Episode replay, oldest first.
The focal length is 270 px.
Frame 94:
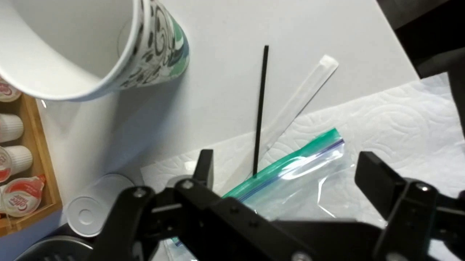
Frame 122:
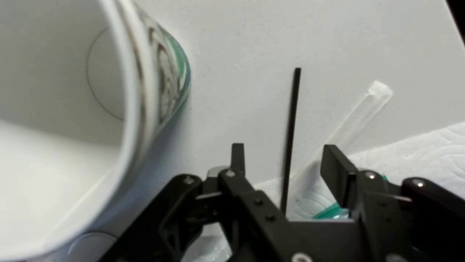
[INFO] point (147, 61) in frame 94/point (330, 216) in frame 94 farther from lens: point (330, 216) in frame 94
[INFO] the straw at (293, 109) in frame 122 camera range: 17.8 cm
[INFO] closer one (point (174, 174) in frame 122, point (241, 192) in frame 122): point (241, 192) in frame 122
